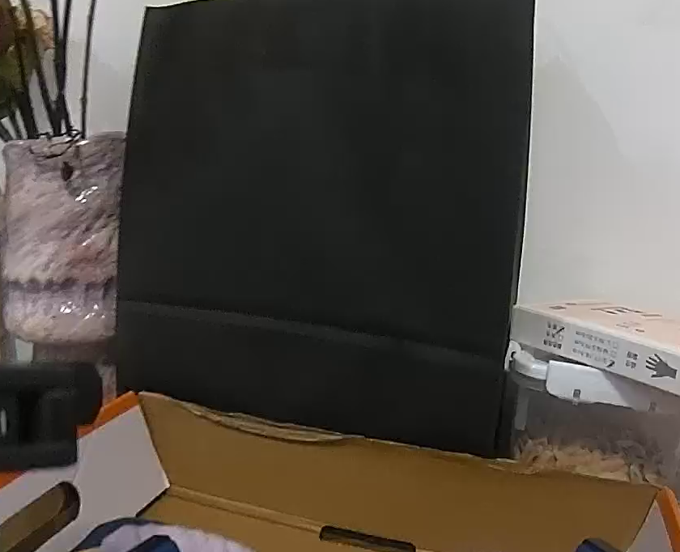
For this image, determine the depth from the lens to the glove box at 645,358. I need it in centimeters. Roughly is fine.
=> approx. 26 centimeters
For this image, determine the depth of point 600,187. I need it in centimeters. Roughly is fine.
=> approx. 38 centimeters
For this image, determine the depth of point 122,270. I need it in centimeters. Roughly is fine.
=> approx. 38 centimeters
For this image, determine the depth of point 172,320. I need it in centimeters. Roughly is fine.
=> approx. 37 centimeters
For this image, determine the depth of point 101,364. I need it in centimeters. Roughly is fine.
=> approx. 42 centimeters
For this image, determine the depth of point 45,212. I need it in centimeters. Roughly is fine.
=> approx. 38 centimeters
